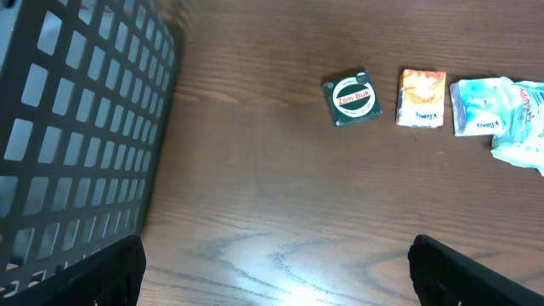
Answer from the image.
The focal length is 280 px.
1. can u tell if the packet seen at (420, 111) is left or right of gripper
Reply in plain English.
It's right for the packet seen at (420, 111).
2. depth of the packet seen at (420, 111)
Reply in plain English.
It's about 36.2 cm away.
